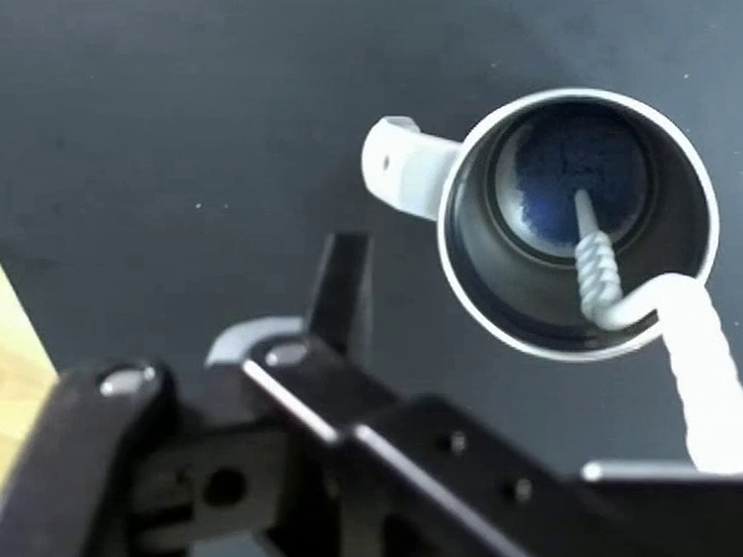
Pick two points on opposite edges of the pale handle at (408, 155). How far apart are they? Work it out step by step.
True size ≈ 2.8 cm
Edges: (392, 205), (418, 127)
Size in the image = √((418 − 392)² + (205 − 127)²) = 82 px
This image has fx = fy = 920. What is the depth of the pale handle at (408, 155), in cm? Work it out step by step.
Depth = focal length × true size ÷ size in the image = 920 × 2.8 ÷ 82 = 31.4 cm
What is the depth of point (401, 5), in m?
0.52
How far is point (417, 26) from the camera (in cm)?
51.9
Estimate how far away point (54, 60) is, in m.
0.55
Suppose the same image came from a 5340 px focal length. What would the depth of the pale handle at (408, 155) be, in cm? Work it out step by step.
Depth = focal length × true size ÷ size in the image = 5340 × 2.8 ÷ 82 = 182.3 cm
